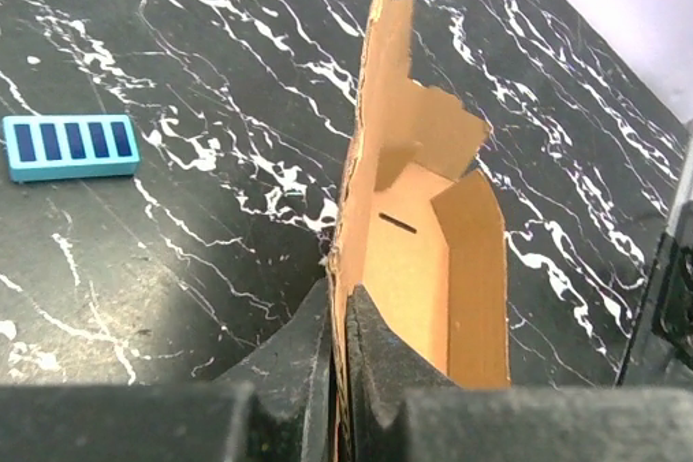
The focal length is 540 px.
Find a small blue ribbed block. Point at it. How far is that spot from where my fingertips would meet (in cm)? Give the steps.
Where the fingertips would meet: pixel (341, 297), depth ≈ 14.9 cm
Small blue ribbed block: pixel (47, 146), depth ≈ 25.5 cm
Ahead = object depth - fingertip depth = 25.5 - 14.9 = 10.6 cm
Right of the fingertips ≈ -14.3 cm
Down from the fingertips ≈ -5.8 cm
Straight-line distance = sqrt(ahead^2 + right^2 + down^2) = sqrt(10.6^2 + (-14.3)^2 + (-5.8)^2) = 18.7 cm
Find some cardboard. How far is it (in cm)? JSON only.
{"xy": [420, 224], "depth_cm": 36.4}
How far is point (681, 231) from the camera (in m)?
0.537
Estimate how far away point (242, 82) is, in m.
0.348
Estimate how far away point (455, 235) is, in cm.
36.3
